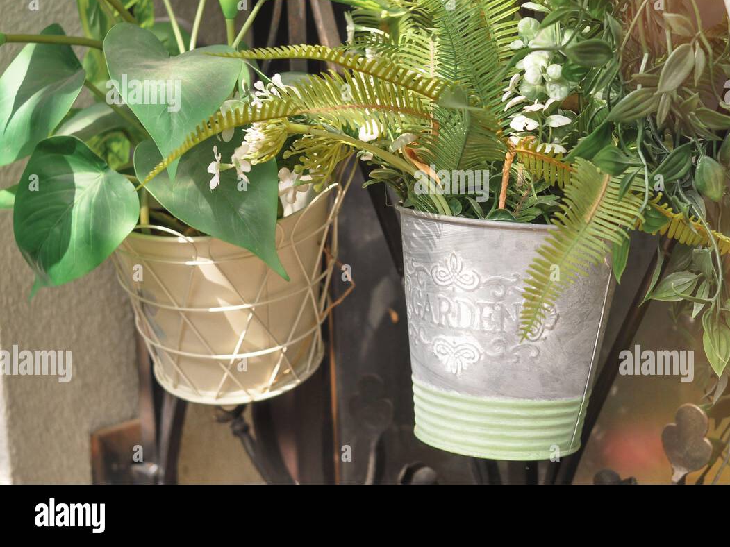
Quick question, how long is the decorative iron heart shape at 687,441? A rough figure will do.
55 millimeters.
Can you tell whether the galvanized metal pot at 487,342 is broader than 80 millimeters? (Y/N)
Y.
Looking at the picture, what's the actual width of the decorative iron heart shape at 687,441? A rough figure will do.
37 millimeters.
